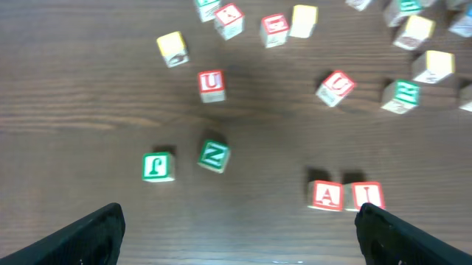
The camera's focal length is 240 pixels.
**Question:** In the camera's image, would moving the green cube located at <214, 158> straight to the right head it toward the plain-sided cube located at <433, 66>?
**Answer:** Yes.

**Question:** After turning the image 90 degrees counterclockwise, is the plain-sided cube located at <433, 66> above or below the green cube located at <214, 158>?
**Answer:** Above.

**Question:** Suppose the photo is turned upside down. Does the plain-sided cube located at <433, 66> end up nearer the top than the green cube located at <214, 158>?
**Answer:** No.

